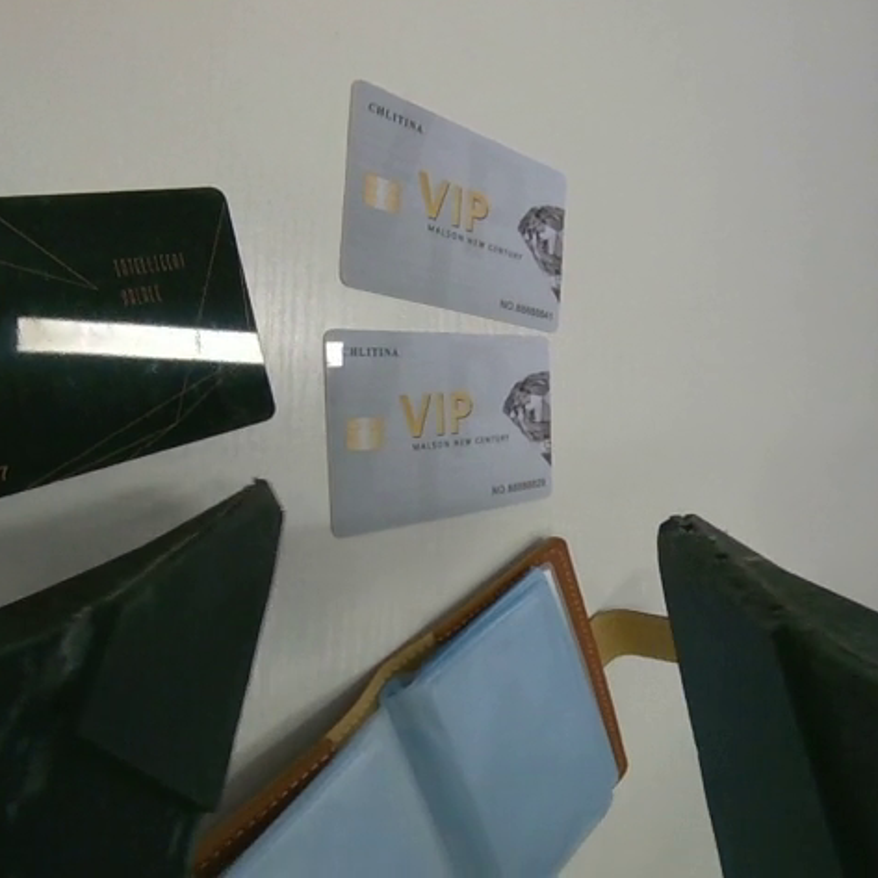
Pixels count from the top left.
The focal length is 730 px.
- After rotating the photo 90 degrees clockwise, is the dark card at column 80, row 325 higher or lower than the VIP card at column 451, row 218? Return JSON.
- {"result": "higher"}
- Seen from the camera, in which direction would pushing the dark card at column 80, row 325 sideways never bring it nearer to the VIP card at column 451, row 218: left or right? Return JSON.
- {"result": "left"}
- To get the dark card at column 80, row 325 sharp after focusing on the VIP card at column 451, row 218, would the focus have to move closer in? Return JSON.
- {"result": "yes"}
